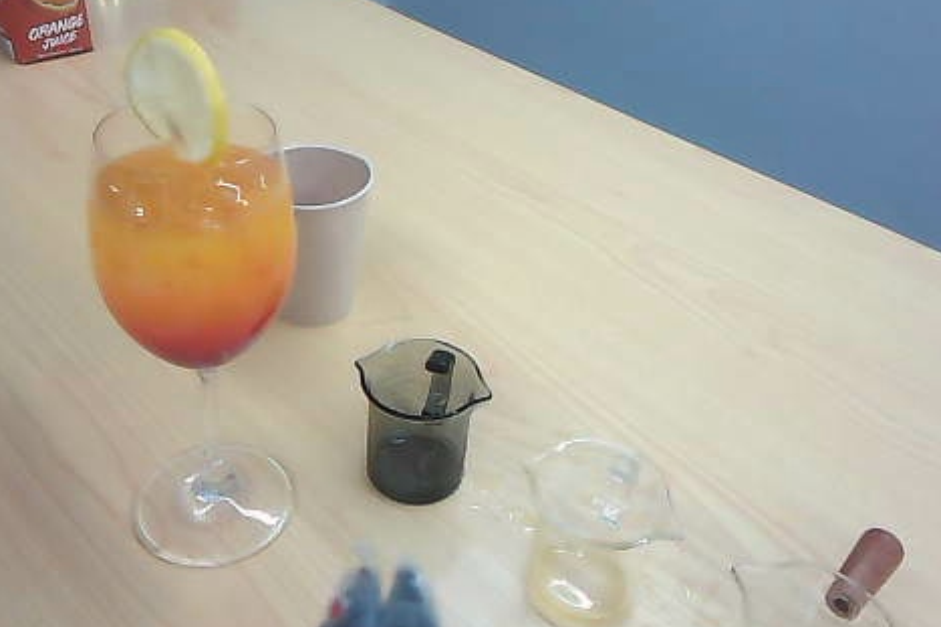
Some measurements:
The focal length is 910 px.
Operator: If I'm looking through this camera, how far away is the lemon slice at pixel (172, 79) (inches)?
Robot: 14.0 inches
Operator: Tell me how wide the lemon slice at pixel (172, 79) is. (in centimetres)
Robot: 3.6 centimetres
